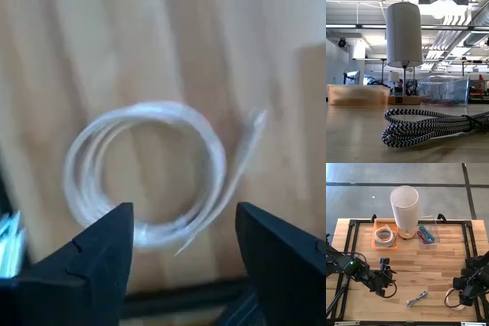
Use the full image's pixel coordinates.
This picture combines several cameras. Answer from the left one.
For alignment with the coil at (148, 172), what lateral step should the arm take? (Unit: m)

Approximately 0.023 meters to the left.

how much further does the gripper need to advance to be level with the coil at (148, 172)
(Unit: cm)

16.1 centimeters forward.

